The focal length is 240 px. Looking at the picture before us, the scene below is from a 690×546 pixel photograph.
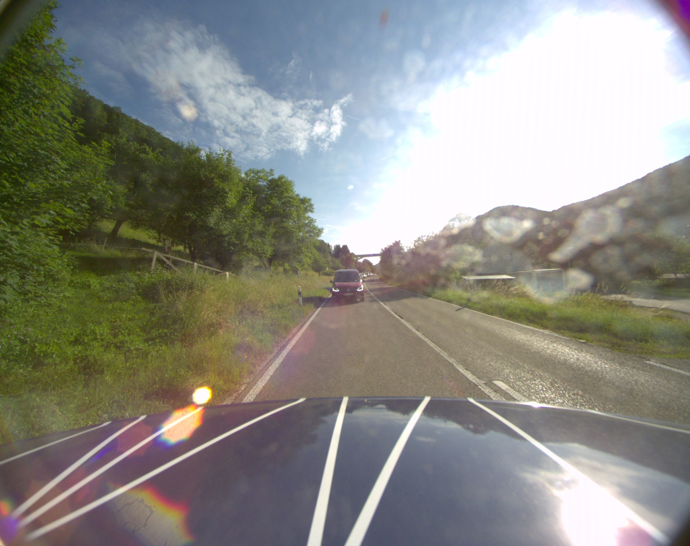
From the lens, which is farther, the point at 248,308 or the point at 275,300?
the point at 275,300

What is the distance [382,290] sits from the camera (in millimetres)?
21466

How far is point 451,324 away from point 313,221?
22.6 meters

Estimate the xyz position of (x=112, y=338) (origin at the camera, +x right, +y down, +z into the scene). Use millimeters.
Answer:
(-5259, 1399, 5441)

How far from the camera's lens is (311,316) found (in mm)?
9857

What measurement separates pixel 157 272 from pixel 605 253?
46153 mm

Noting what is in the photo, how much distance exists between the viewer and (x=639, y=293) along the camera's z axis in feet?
68.9

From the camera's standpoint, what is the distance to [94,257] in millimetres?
13015

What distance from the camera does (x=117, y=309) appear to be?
659 cm

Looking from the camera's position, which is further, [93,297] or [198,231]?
[198,231]

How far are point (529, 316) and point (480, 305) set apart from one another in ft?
7.91

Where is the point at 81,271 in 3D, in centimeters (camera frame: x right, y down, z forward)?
(-988, -15, 905)

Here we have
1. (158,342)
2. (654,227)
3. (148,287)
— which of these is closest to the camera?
(158,342)

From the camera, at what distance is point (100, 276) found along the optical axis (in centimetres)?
924

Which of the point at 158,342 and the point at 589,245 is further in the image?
the point at 589,245

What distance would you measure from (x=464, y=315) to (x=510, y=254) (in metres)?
34.6

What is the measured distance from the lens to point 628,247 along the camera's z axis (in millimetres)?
30755

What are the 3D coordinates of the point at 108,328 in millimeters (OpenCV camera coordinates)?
(-5627, 1251, 5740)

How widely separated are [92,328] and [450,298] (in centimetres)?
1283

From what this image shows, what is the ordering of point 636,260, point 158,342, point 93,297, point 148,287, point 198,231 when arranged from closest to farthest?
point 158,342 < point 93,297 < point 148,287 < point 198,231 < point 636,260

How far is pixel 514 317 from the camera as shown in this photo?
7459 mm

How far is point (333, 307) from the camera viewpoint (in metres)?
11.9

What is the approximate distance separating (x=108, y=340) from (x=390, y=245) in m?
52.9
